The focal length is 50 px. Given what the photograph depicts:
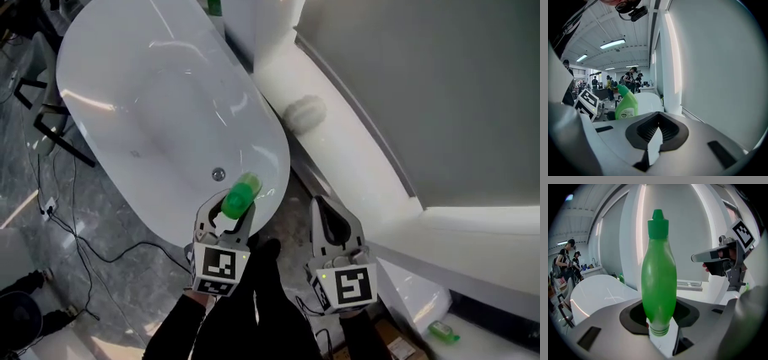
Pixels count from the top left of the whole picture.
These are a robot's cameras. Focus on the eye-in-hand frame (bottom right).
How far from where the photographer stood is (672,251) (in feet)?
1.555

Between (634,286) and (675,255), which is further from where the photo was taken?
(634,286)

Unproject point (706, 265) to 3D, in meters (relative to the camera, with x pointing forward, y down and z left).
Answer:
(0.123, -0.018, -0.144)

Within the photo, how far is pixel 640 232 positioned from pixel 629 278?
55.1 cm

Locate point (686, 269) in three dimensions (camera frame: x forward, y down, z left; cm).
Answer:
(47.0, -2.2, -28.4)

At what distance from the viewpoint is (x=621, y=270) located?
2.679 feet

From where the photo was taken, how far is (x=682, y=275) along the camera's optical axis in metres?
0.503

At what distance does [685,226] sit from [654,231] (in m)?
0.535

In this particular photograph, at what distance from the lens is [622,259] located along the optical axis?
51.2cm

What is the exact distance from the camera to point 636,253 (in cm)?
51.5

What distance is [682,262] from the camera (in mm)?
473

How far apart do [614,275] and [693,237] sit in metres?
1.399

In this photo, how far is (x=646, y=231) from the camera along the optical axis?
19.76 inches

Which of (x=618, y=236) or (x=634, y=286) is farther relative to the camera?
(x=618, y=236)

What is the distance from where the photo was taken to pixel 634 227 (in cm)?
42.4

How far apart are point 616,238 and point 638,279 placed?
33.34 inches

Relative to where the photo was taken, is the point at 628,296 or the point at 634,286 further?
the point at 634,286
